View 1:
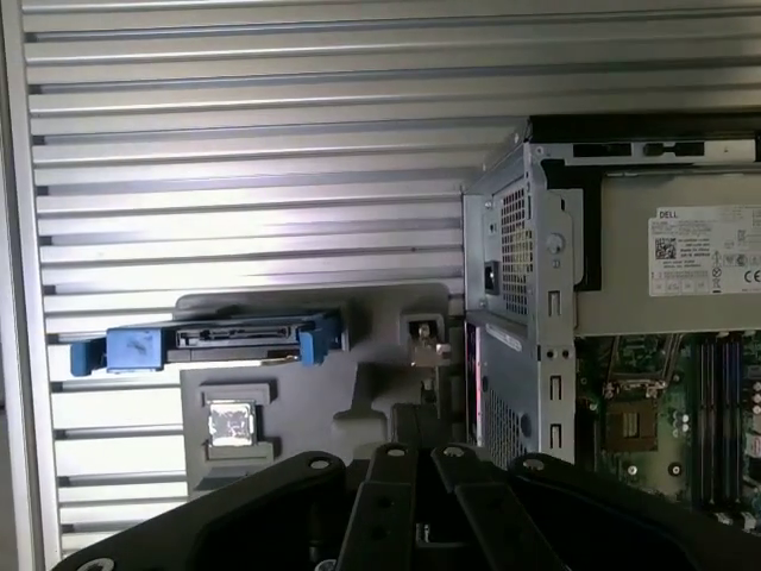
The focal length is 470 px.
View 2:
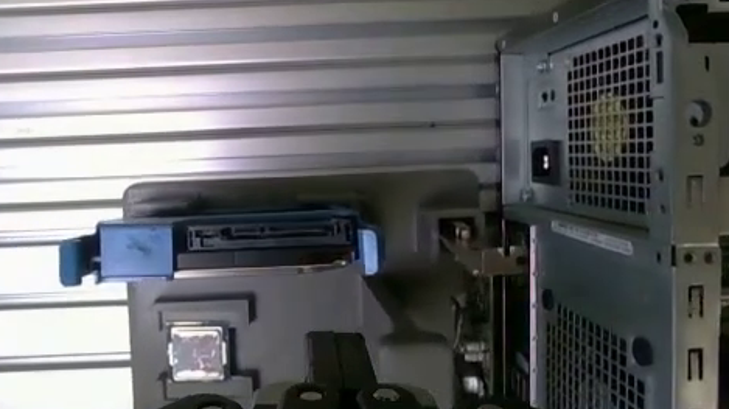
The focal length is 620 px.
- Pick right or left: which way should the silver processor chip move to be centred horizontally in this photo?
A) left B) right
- B
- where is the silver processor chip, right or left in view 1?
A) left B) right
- A
